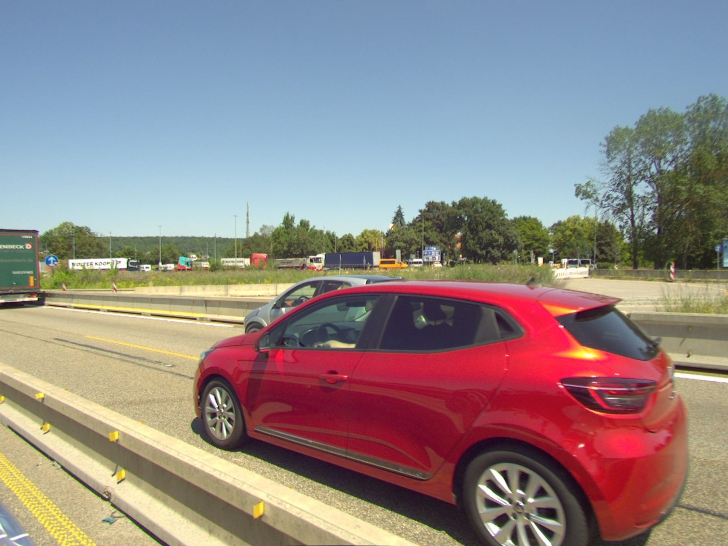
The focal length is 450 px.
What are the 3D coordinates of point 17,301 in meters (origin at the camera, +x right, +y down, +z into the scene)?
(-17.38, 1.41, 21.90)

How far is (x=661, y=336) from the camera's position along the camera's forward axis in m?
2.01

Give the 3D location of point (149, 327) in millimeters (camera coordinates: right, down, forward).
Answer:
(-6429, 1587, 13267)

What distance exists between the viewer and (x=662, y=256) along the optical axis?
52.0 meters

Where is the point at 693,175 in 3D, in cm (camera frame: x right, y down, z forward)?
(3654, -1056, 5230)

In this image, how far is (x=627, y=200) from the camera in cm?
5630

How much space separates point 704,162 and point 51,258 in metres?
56.4

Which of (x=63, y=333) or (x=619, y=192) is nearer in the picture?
(x=63, y=333)

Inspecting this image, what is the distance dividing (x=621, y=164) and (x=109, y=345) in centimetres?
5822

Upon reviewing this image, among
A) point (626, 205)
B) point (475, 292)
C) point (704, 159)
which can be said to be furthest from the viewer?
point (626, 205)

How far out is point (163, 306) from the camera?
16.4m

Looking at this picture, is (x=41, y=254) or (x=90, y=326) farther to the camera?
(x=41, y=254)

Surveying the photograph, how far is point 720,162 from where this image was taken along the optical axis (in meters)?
48.8

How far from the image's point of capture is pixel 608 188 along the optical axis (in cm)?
5788

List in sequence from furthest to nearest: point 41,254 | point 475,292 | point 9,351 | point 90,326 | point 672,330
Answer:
point 41,254, point 90,326, point 9,351, point 475,292, point 672,330

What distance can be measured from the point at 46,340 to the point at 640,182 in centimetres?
5679

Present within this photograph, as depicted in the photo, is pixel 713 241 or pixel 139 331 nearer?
pixel 139 331

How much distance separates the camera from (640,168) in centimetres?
5184

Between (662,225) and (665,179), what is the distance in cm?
478

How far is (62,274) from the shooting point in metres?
52.1

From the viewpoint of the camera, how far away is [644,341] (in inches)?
84.0

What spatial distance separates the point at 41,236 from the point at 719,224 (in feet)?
225

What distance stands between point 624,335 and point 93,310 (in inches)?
889
